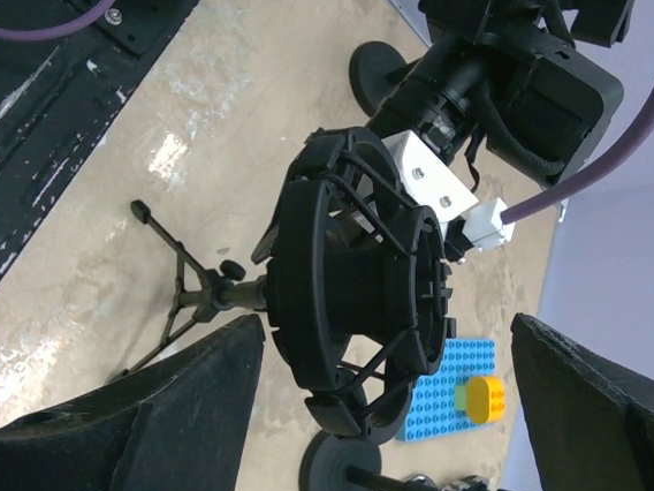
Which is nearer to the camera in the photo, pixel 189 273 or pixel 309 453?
pixel 189 273

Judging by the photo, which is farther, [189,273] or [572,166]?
[189,273]

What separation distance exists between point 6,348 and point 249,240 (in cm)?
22.2

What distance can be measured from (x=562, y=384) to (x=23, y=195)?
428 mm

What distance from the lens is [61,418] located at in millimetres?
75

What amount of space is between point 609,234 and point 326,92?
1.978 feet

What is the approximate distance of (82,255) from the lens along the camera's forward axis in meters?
0.438

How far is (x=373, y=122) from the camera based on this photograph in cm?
31.4

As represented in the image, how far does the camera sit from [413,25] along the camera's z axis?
73.9 cm

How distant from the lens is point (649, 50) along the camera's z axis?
65.0 cm

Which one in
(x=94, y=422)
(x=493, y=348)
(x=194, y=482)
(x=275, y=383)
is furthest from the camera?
(x=493, y=348)

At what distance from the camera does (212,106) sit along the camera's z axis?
524mm

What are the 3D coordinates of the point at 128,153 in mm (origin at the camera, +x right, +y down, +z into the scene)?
(-174, -81, 470)

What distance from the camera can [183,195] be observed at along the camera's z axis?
1.626 ft

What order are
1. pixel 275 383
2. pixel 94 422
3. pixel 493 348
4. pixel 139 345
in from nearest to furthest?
pixel 94 422, pixel 139 345, pixel 275 383, pixel 493 348

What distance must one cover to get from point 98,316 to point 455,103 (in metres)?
0.335

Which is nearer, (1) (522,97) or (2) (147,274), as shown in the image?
(1) (522,97)

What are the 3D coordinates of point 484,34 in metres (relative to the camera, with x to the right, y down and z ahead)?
(0.087, -0.116, 0.269)

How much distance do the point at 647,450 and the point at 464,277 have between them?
2.267 feet

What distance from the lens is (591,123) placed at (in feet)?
0.834

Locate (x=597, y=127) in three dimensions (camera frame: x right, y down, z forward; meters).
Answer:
(0.146, -0.064, 0.256)

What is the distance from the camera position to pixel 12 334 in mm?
402

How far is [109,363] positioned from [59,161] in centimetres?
17.0
